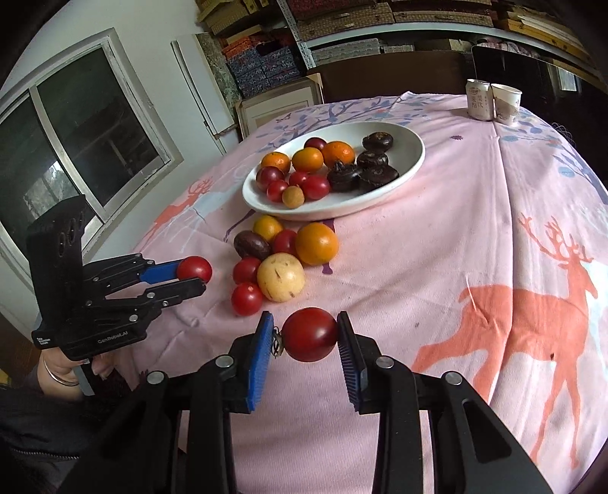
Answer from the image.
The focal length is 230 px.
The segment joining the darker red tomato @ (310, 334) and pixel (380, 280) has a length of 9.7 cm.
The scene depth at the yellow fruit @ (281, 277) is 18.7 cm.
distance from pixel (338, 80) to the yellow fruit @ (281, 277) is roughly 134.4 cm
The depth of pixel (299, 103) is 117.9 cm.
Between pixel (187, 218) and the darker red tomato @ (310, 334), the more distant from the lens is pixel (187, 218).
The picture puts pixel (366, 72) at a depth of 93.1 cm.
